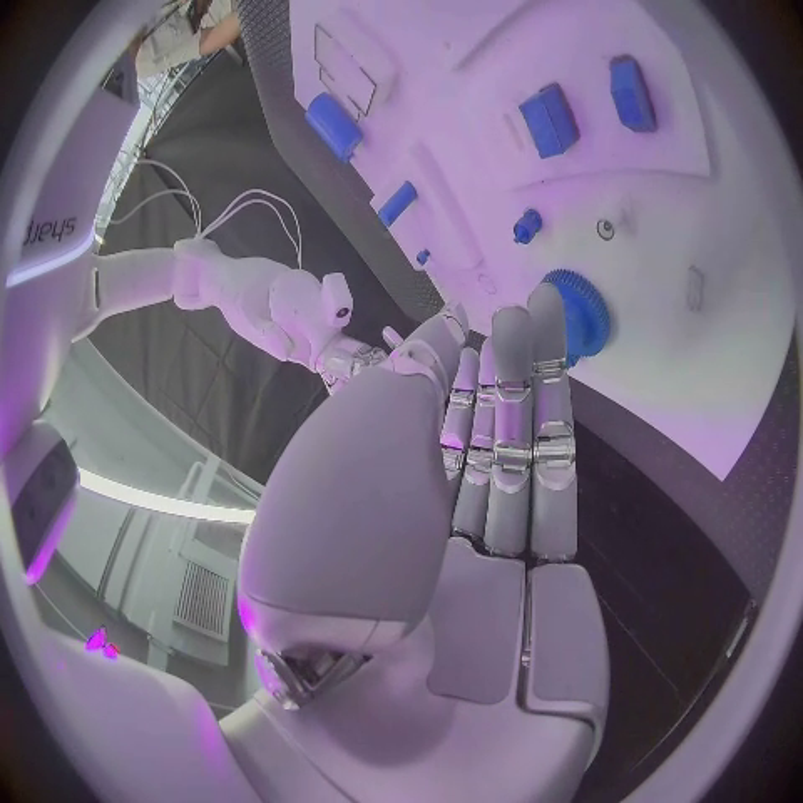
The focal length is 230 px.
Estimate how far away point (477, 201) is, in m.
0.145
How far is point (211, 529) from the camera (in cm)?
153.0
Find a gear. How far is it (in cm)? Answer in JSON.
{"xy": [583, 311], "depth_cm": 11.9}
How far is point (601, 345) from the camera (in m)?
0.123
